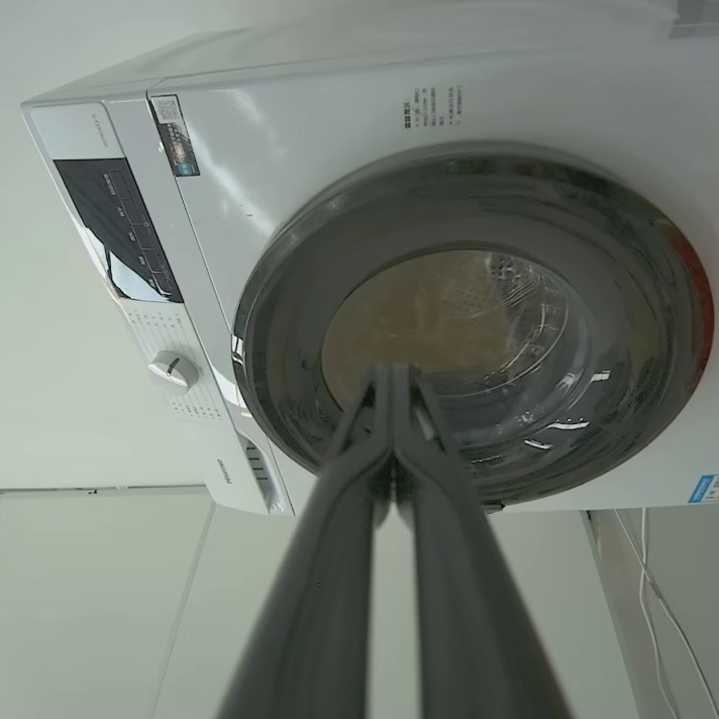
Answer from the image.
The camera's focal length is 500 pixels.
How far from the camera would you say the knob at (x=175, y=369) is?
Options: 0.578 m | 0.399 m
0.578 m
How far are the knob at (x=175, y=369) and the dark control panel at (x=116, y=235) from each other?
Options: 0.164 m | 0.093 m
0.164 m
Report the longest visible dimension of the dark control panel at (x=116, y=235).
Options: 0.024 m | 0.080 m | 0.148 m | 0.043 m
0.148 m
Estimate how far from the lens the dark control panel at (x=116, y=235) is.
Options: 0.836 m | 2.481 m | 0.485 m | 1.440 m
0.485 m
